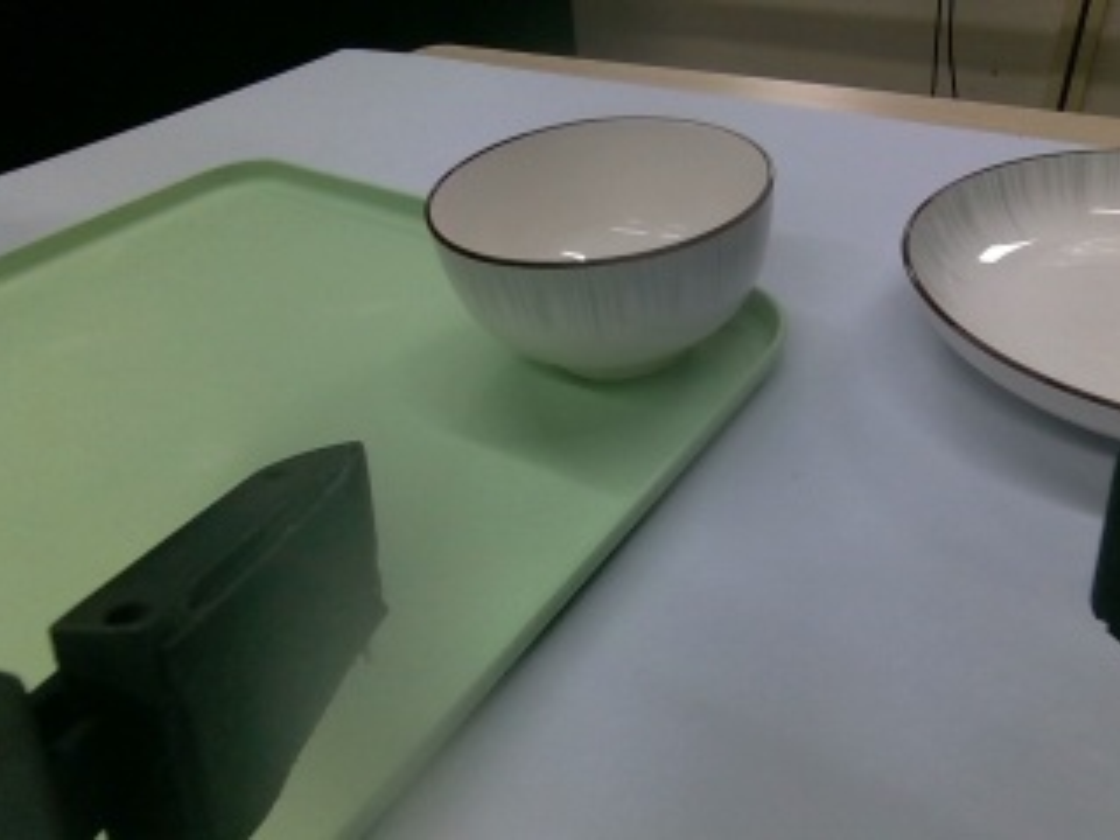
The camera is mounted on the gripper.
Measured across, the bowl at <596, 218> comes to 0.100 m.
